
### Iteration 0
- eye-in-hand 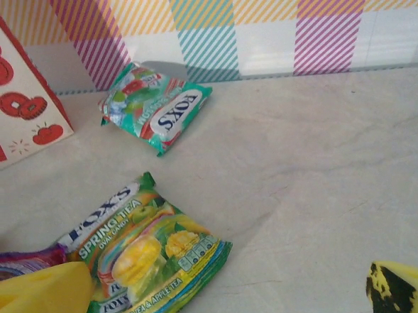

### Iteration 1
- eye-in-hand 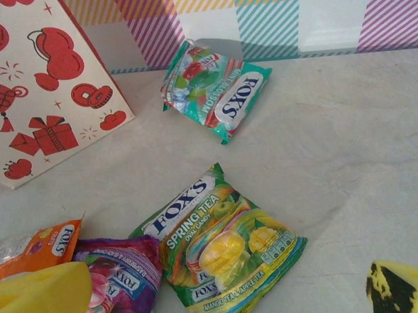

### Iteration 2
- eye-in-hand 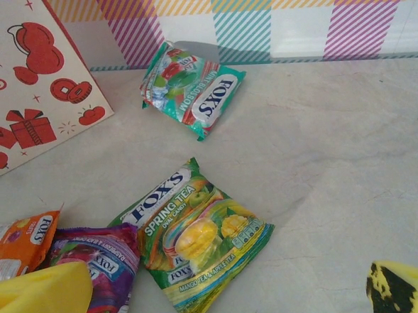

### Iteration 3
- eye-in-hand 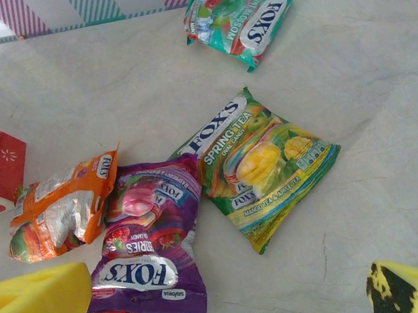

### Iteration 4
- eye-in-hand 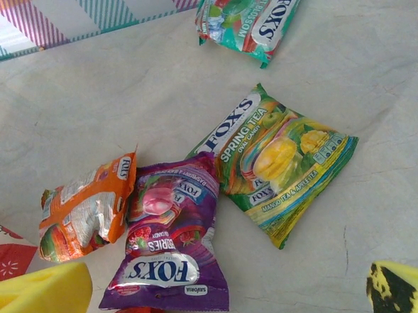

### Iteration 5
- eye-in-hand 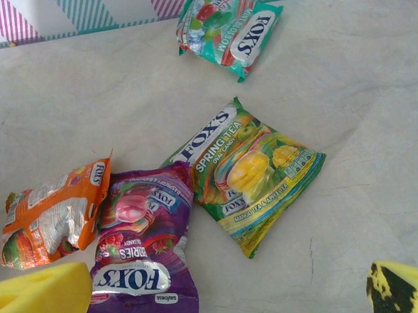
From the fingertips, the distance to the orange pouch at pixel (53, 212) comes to 28.4 cm.
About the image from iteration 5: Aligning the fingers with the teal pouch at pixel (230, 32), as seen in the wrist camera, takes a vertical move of 7.6 cm up.
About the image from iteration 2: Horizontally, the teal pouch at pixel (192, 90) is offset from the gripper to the left.
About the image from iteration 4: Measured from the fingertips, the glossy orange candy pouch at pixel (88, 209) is 26.5 cm away.
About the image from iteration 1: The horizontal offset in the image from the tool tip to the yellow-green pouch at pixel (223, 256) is 0.2 cm left.
